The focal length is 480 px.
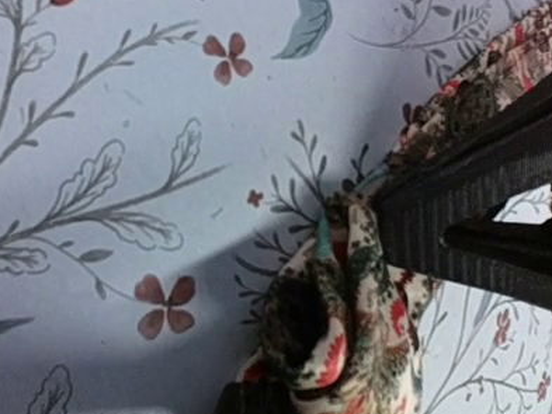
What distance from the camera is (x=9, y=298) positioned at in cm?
7.3

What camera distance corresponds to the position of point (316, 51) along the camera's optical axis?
0.118 meters

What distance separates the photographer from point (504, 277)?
0.351 feet

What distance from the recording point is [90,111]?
0.270 feet

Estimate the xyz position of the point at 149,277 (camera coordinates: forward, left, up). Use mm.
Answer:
(89, 24, -14)

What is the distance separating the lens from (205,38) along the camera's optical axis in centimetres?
9.8

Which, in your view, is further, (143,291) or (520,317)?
(520,317)

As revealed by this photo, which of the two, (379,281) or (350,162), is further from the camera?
(350,162)

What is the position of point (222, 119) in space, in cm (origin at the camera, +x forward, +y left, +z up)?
(10.0, 1.1, 1.8)

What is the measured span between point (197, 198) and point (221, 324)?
27 mm

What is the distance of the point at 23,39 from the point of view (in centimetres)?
7.4

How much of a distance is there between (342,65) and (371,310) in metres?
0.066

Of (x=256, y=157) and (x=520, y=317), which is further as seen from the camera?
(x=520, y=317)

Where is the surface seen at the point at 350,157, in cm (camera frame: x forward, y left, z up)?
(12.3, -1.9, 1.3)

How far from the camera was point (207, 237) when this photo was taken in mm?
97

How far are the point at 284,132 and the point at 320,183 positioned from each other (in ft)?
0.053

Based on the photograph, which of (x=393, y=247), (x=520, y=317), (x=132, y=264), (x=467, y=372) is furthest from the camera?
(x=520, y=317)

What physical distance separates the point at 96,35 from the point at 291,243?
6.2 cm

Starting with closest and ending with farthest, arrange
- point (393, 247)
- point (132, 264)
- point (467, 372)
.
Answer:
point (132, 264) < point (393, 247) < point (467, 372)

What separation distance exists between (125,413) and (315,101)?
8.3cm

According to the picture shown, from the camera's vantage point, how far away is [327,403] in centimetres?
8.5

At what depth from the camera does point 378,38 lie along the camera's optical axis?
133mm
